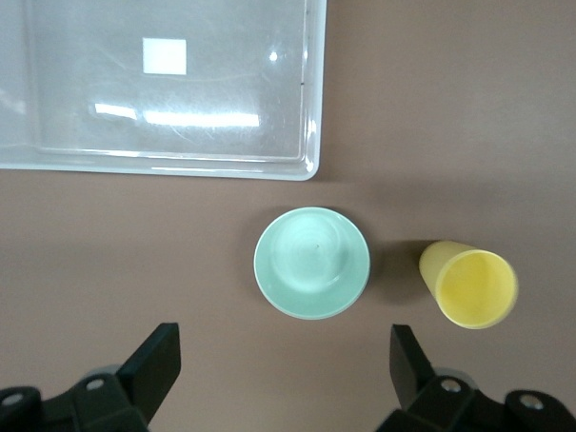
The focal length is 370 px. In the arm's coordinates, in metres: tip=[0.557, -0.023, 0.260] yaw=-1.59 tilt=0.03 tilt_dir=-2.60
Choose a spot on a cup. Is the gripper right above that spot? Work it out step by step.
Cup: pixel (472, 284)
Spot straight below the gripper: (295, 238)
Offset right in the picture ≈ 0.182 m
Offset up in the picture ≈ -0.043 m
Picture right, in the arm's axes = (cos(yaw), sin(yaw)) = (cos(-1.59), sin(-1.59)) = (-0.019, -1.000)
Picture up, in the arm's axes = (-sin(yaw), cos(yaw)) = (1.000, -0.019)
Move = offset right × picture right + offset up × picture up = 0.182 × (-0.019, -1.000) + (-0.043) × (1.000, -0.019) = (-0.046, -0.181) m
New position = tip + move = (0.557, -0.023) + (-0.046, -0.181) = (0.511, -0.204) m
Distance to move = √((-0.046)² + (-0.181)²) = 0.187 m
Lined up (within 0.02 m)? 0.187 ≥ 0.02, so no
